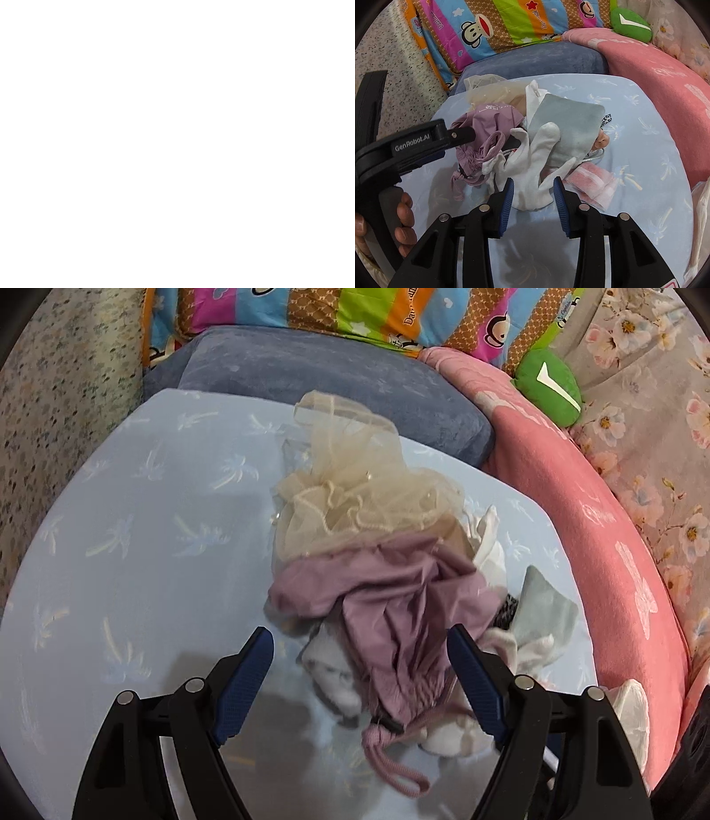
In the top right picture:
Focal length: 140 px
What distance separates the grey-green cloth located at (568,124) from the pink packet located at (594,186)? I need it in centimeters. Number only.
7.2

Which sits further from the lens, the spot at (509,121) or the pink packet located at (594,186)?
spot at (509,121)

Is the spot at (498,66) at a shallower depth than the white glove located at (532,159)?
No.

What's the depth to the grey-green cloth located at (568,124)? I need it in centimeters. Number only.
14.0

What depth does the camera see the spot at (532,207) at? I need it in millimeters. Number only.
144

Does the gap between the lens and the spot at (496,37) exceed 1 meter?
No.

